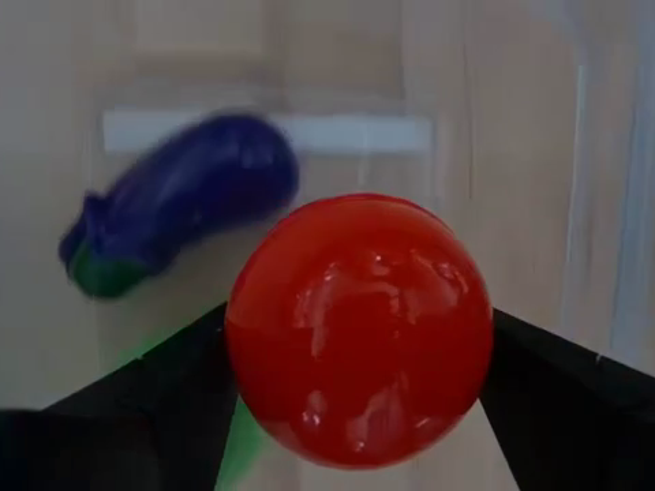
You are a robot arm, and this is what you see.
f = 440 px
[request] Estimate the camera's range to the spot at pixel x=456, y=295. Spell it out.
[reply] Eight centimetres.
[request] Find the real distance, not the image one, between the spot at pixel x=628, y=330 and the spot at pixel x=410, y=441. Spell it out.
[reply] Eighteen centimetres.
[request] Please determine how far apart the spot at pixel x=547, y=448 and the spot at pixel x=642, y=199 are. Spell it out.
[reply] Seventeen centimetres.
